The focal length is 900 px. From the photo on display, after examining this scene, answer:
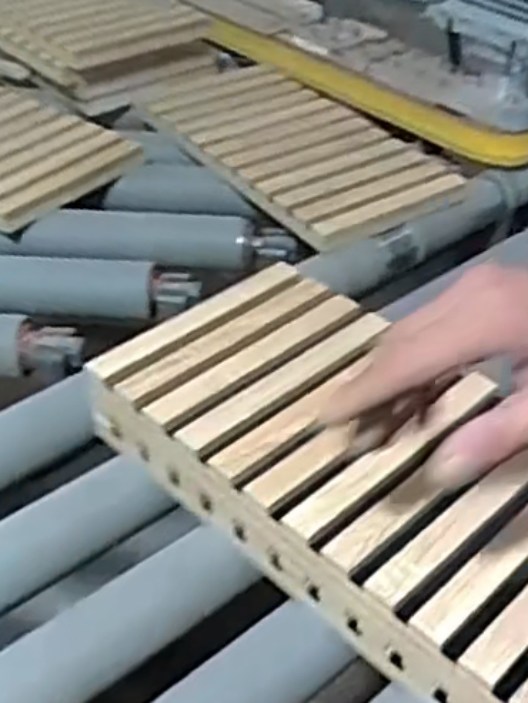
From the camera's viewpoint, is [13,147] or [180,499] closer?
[180,499]

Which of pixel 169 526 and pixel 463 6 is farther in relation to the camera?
pixel 463 6

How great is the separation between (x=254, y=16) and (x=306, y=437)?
750 millimetres

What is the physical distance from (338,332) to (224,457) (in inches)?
5.61

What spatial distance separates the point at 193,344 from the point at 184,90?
50.3 cm

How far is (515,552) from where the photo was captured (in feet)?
1.571

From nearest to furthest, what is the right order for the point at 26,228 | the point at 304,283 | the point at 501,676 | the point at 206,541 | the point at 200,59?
the point at 501,676 → the point at 206,541 → the point at 304,283 → the point at 26,228 → the point at 200,59

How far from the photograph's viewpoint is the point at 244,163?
0.904 meters

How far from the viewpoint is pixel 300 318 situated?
25.35 inches

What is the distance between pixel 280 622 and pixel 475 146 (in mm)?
597

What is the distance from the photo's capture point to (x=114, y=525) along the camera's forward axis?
59.8 cm

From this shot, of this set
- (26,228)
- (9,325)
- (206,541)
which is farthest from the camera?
(26,228)

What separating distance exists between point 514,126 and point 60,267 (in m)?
0.472

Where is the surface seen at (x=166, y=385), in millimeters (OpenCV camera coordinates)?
(-63, 22, 591)

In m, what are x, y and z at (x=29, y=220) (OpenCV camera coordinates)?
(-0.217, -0.122, 0.850)

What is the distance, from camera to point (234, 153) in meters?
0.919

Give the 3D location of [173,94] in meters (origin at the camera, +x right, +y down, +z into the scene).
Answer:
(-0.101, -0.287, 1.017)

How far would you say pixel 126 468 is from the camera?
624 millimetres

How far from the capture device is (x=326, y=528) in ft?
1.618

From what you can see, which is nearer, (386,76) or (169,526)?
(169,526)

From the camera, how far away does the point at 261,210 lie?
34.72 inches

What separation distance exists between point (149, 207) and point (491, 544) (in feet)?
1.754

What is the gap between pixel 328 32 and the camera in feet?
3.432
